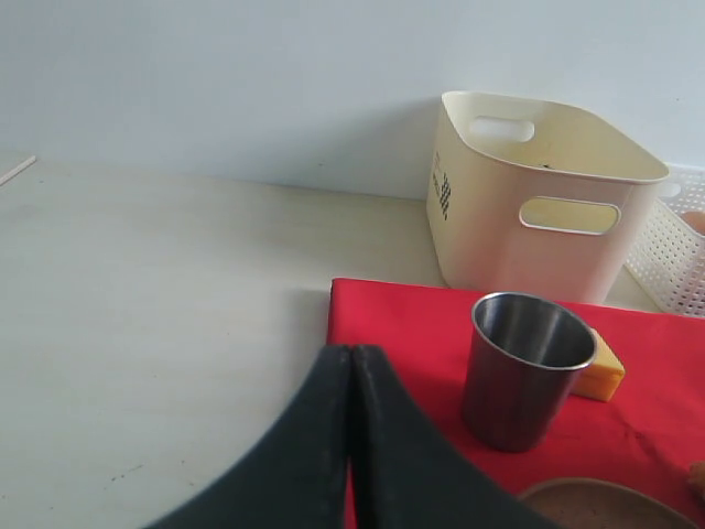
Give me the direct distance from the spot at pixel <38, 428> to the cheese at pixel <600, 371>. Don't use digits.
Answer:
Thirty-eight centimetres.
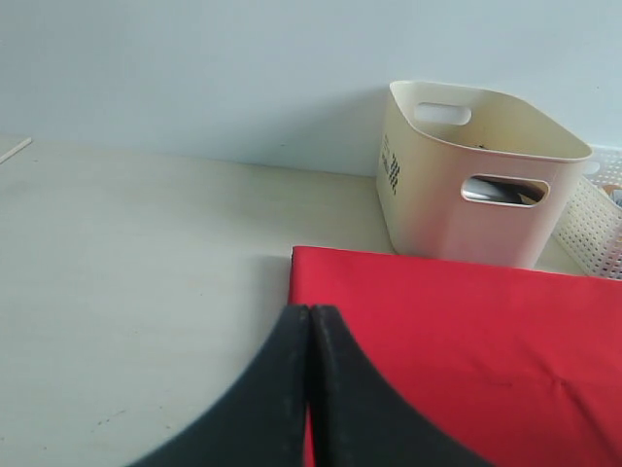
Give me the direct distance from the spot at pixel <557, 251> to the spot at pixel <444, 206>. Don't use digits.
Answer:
Twenty-one centimetres.
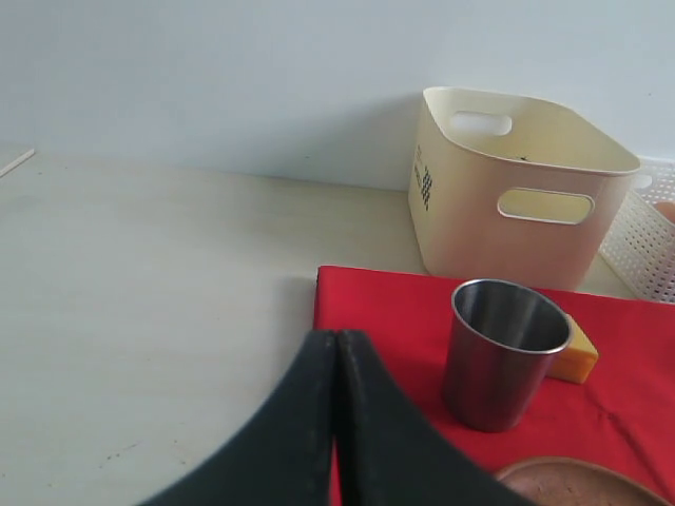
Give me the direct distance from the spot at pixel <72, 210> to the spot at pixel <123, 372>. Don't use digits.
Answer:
Twenty-six centimetres.
